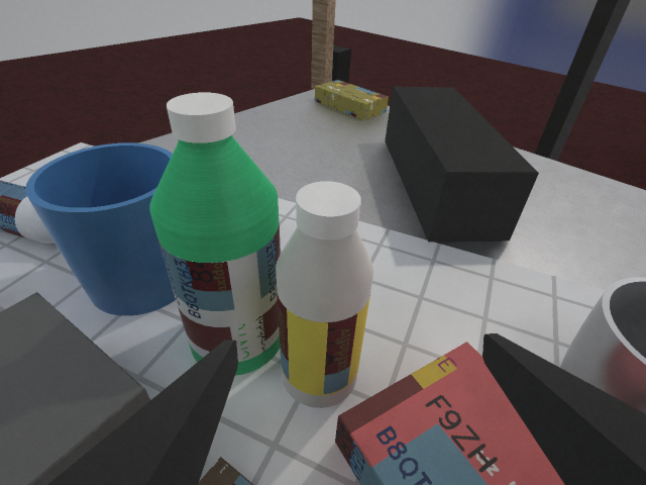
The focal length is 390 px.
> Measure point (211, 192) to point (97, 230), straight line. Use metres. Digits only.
0.105
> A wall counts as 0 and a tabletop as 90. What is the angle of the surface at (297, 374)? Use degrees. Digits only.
0
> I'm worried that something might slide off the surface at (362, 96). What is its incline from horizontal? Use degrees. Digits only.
1
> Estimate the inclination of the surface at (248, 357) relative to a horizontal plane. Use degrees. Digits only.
89
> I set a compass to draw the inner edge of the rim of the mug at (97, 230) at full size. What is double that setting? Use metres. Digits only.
0.087
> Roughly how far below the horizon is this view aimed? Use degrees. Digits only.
39
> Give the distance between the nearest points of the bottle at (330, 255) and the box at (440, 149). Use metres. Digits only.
0.155
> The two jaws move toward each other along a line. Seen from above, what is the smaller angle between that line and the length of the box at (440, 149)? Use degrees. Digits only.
87
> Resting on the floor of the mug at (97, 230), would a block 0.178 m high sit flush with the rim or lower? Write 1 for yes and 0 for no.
0
